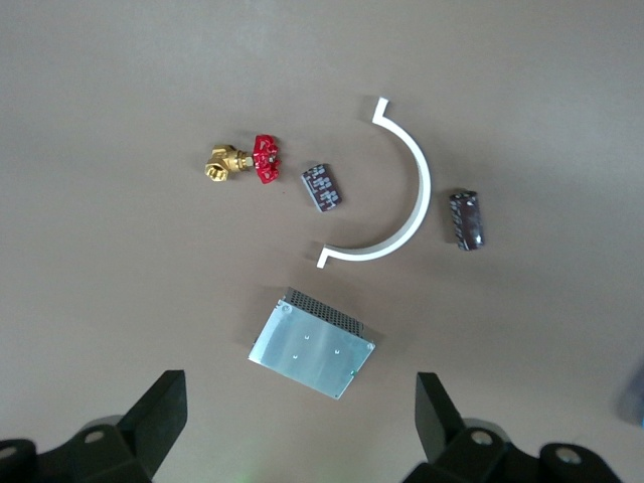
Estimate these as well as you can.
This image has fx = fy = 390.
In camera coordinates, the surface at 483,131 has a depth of 0.415 metres.
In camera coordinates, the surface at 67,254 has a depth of 0.493 metres.
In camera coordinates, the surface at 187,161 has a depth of 0.444 metres.
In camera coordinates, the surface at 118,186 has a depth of 0.459 metres.
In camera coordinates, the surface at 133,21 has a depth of 0.396 metres.
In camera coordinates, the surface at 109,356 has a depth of 0.545 metres.
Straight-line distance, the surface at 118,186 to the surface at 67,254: 0.120 metres.
